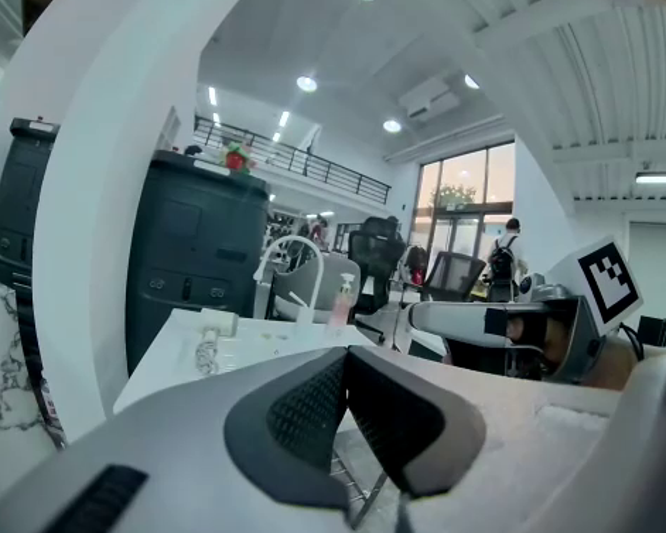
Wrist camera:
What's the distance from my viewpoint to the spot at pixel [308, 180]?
6.05 m.
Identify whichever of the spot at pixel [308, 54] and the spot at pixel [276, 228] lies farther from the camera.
The spot at pixel [276, 228].
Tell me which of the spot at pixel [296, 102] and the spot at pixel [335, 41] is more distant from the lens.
The spot at pixel [296, 102].
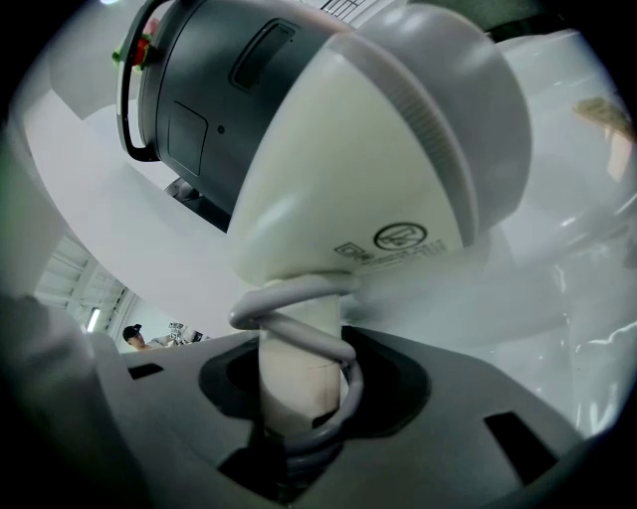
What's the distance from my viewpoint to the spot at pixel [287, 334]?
0.07 m.
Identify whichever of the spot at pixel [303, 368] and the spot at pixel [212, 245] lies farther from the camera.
The spot at pixel [212, 245].
